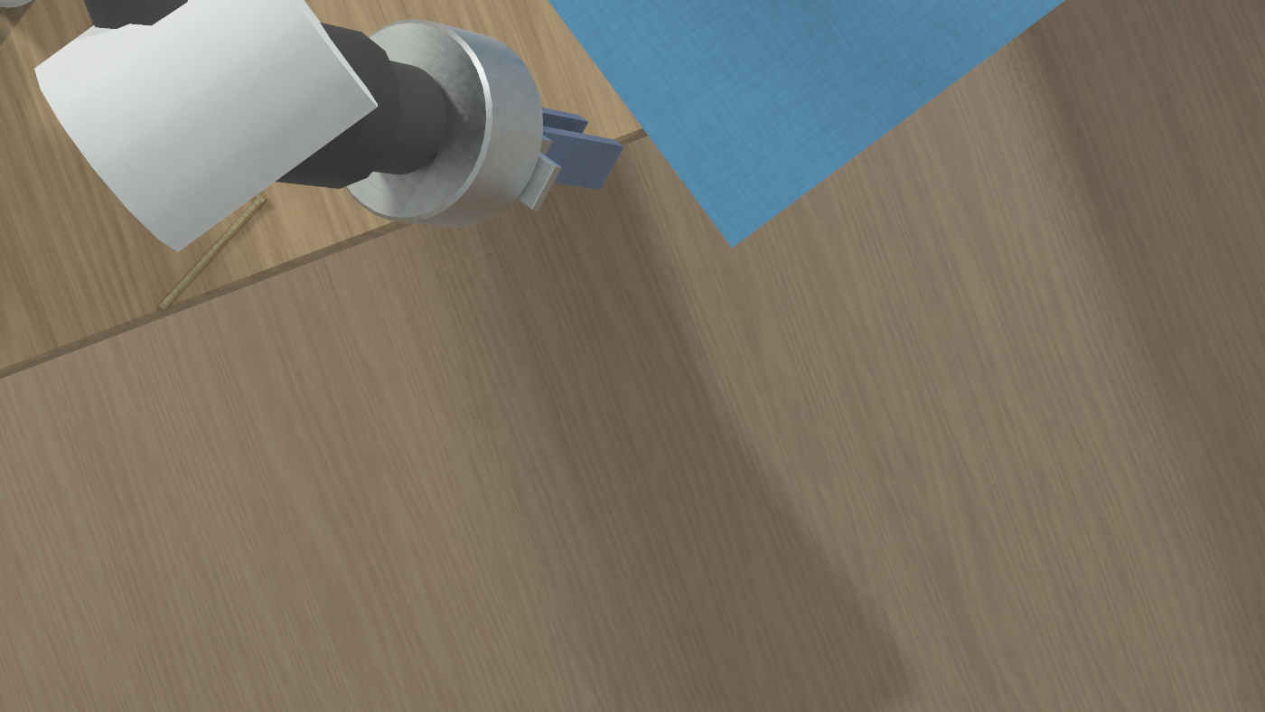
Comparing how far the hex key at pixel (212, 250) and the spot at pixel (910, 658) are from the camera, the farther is the spot at pixel (910, 658).
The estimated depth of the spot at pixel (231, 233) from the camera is 1.00 m.
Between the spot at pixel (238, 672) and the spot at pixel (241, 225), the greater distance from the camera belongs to the spot at pixel (238, 672).
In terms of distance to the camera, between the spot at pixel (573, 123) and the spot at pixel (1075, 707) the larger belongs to the spot at pixel (1075, 707).
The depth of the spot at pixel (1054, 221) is 1.74 m.
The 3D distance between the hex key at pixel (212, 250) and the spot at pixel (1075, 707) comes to 1.05 m.
